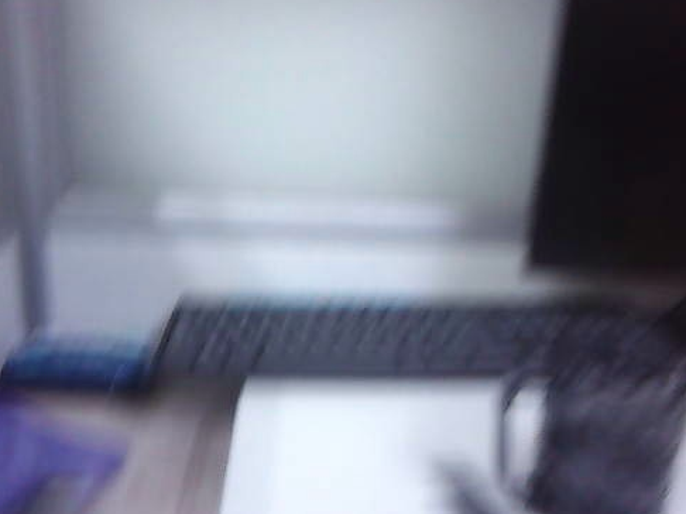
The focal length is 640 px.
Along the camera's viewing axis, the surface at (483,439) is 46cm out.
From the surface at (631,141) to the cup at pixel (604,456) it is 27cm.
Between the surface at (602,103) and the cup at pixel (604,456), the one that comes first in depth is the cup at pixel (604,456).
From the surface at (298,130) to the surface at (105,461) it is 33cm.
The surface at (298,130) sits 61cm from the camera.
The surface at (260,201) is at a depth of 63cm.
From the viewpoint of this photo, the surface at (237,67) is 59cm away.
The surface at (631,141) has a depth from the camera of 51cm.
